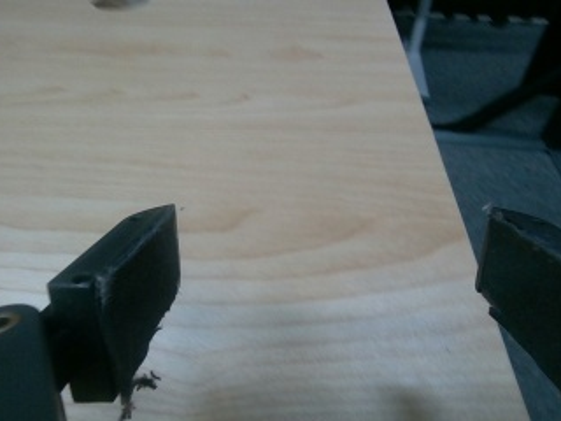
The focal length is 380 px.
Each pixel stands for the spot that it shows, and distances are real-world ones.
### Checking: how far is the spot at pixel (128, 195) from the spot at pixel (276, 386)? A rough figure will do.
11cm

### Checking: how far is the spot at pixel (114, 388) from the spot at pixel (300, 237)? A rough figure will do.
10cm

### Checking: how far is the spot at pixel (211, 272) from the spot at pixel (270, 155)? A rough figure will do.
8cm

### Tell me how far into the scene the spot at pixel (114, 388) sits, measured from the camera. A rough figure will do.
7cm

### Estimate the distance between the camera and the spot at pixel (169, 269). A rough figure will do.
9cm

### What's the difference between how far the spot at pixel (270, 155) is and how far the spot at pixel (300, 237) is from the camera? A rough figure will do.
4cm

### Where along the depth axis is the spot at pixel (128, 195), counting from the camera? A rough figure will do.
18cm

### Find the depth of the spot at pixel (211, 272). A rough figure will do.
15cm

